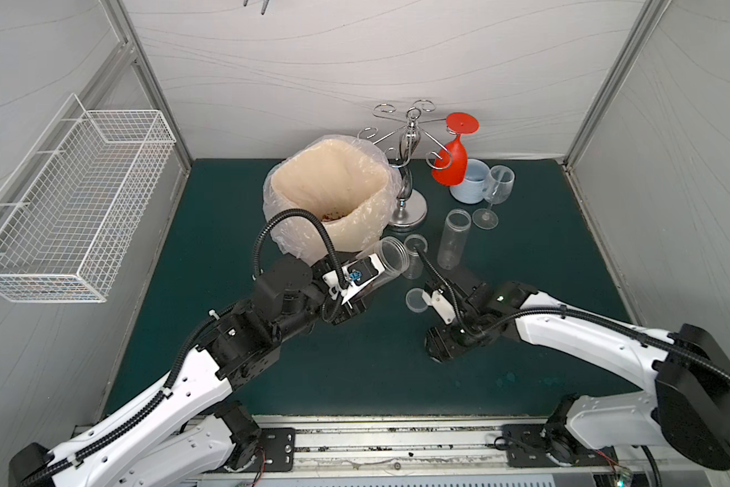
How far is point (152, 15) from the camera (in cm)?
92.3
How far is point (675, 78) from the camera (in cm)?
87.8
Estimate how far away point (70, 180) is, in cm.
73.4
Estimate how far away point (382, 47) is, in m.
0.99
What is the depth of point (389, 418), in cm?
80.2
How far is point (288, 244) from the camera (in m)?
0.79
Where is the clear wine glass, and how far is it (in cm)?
(499, 186), 99.6 cm
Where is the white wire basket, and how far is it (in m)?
(65, 224), 0.699 m
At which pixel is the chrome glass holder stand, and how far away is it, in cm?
(410, 211), 112.5 cm
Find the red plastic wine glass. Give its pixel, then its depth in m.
(445, 171), 1.028 m
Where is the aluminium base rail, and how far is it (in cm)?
(451, 447), 76.6 cm
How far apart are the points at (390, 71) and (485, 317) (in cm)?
67.0
